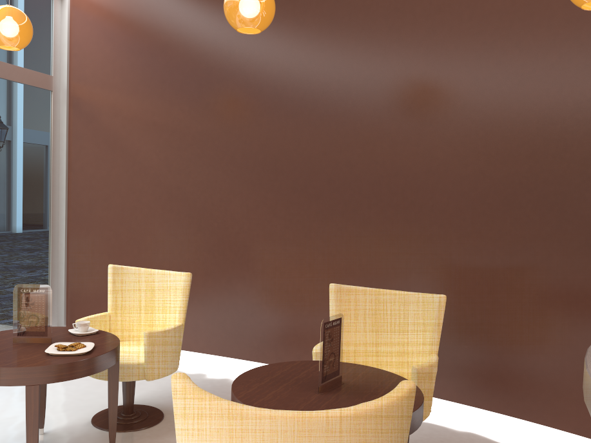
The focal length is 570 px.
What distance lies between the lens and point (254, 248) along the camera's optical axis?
4.96 meters

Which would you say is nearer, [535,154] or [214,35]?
[535,154]

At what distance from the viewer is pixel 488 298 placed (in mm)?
3990

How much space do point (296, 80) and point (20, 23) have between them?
81.2 inches

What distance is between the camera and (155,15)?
529 centimetres

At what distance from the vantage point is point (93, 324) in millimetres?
3983

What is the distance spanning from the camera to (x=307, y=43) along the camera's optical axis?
4.70 m

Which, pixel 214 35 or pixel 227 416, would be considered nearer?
pixel 227 416

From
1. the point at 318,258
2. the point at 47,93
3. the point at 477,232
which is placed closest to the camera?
the point at 477,232

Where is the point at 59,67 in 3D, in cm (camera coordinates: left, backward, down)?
(231, -563, -151)

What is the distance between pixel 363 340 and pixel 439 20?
2365 millimetres

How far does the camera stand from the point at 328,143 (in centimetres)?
464

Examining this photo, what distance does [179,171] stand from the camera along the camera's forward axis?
17.2ft

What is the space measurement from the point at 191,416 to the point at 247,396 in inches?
35.8

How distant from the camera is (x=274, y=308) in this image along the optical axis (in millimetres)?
4897

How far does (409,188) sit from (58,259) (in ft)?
11.8

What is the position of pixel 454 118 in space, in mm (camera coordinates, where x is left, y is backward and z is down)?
(-1139, -4117, -743)

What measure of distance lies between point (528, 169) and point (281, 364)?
213 centimetres

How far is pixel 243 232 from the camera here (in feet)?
16.4

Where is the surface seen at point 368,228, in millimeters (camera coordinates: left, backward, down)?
(-572, -4490, 59)

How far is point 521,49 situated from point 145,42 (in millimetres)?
3305

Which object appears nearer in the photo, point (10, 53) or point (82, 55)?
point (10, 53)

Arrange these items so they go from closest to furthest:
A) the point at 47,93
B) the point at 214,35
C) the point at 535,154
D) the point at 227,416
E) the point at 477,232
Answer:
the point at 227,416 < the point at 535,154 < the point at 477,232 < the point at 214,35 < the point at 47,93
